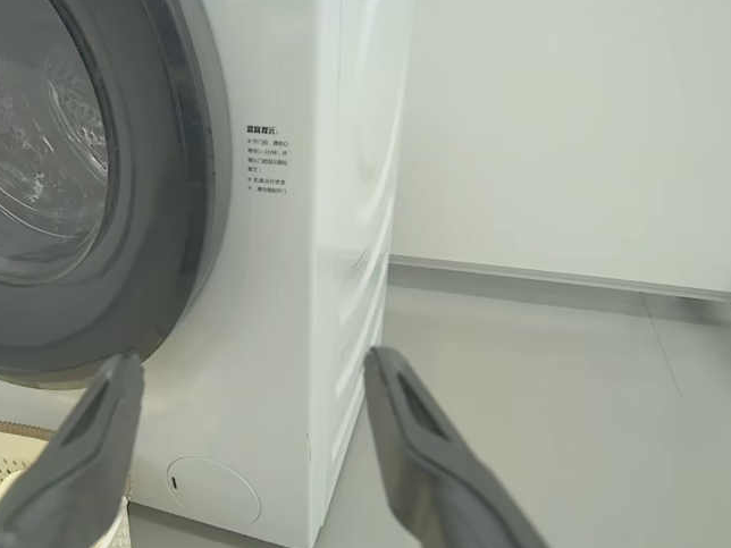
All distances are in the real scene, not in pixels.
range point (571, 412) to point (586, 362)	13.3 cm
point (453, 269) camera range	107.3 cm
point (481, 239) behind point (571, 412) (depth)	19.2 cm
distance from point (107, 491) to point (711, 503)	80.1 cm
distance from camera to point (597, 211)	98.6 cm
distant one of point (586, 362), point (711, 503)	Point (586, 362)
point (107, 491) depth from viewpoint	7.9 cm
